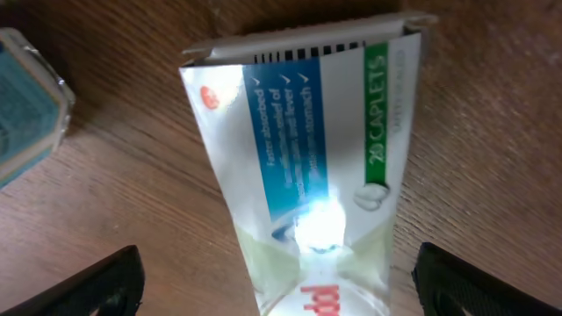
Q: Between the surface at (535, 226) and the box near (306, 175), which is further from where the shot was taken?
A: surface at (535, 226)
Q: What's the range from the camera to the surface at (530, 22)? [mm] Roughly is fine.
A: 74
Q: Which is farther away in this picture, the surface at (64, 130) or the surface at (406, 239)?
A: surface at (406, 239)
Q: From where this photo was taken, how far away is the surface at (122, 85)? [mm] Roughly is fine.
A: 92
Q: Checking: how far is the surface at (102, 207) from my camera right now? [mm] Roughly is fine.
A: 122
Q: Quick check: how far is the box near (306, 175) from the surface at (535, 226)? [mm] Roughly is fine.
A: 106
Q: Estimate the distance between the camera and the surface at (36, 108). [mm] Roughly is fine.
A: 81
